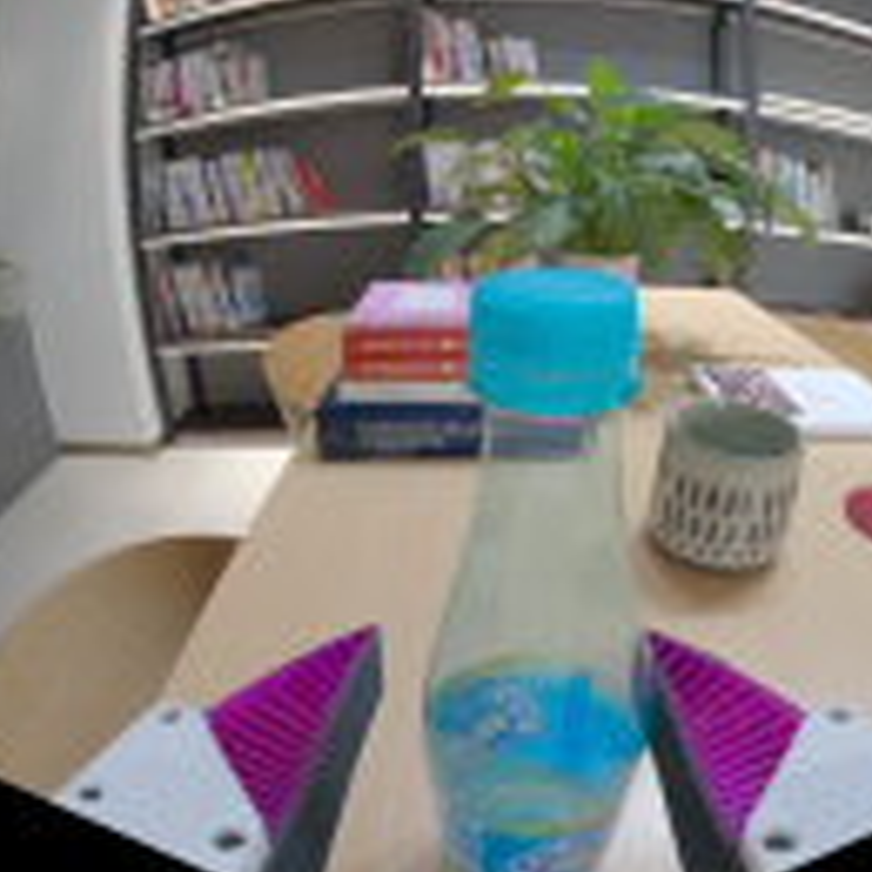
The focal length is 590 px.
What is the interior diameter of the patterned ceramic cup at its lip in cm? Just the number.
8.7
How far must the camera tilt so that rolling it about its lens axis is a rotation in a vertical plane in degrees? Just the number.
27
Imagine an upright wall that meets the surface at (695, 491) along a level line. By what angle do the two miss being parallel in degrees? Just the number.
2
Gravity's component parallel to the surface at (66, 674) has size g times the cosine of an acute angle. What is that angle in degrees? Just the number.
30
